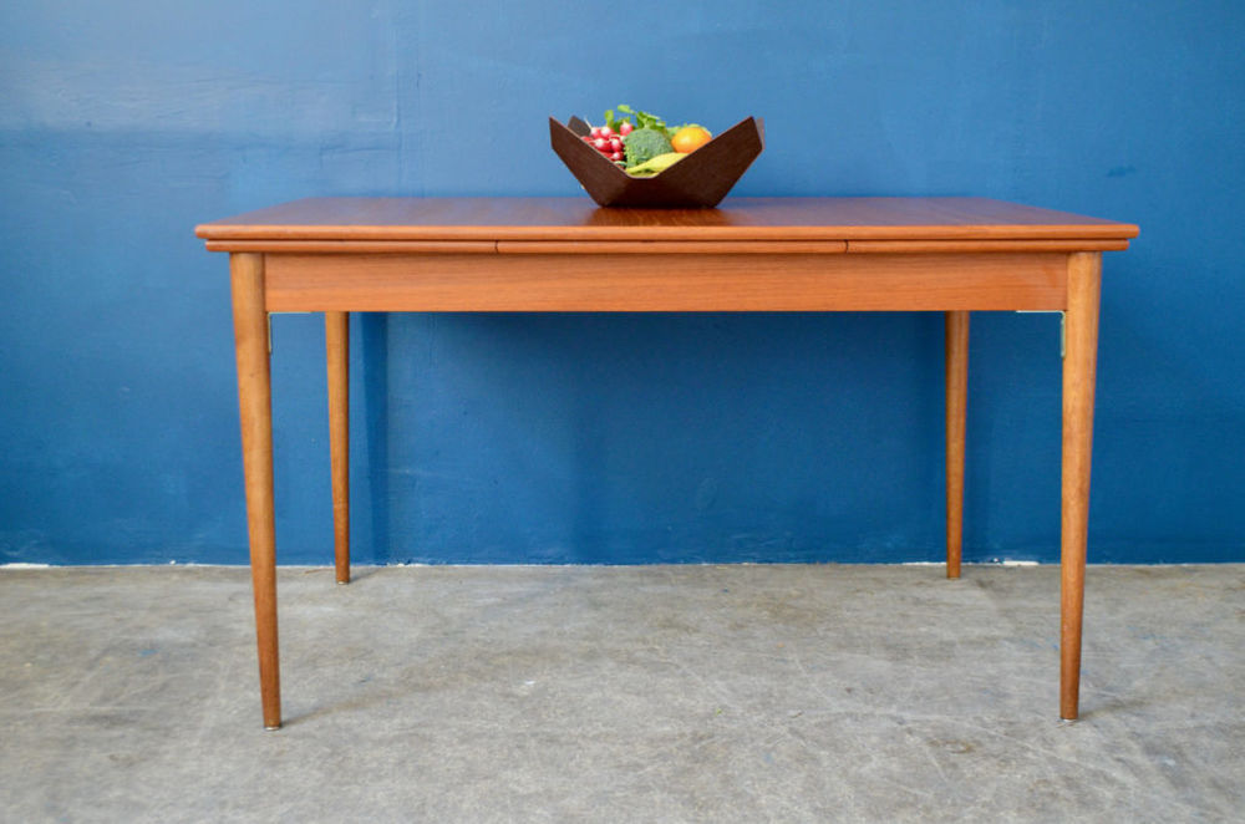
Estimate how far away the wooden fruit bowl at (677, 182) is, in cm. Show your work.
Edge pixels: (551, 147), (764, 147)
Actual span ≈ 35.5 cm
Apparent span = 764 − 551 = 213 px
Focal length ≈ 1450 px
Distance from the camera = focal length × actual span ÷ apparent span = 1450 × 35.5 ÷ 213 = 241.7 cm
